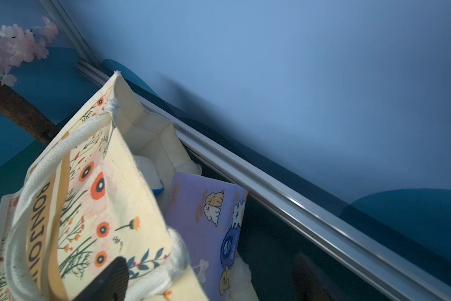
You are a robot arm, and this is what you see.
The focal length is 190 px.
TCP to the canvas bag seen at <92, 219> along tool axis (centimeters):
8.8
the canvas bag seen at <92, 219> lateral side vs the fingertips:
left
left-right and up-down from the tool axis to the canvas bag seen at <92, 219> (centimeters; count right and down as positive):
(-11.8, 4.6)
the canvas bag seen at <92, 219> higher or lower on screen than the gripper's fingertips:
higher
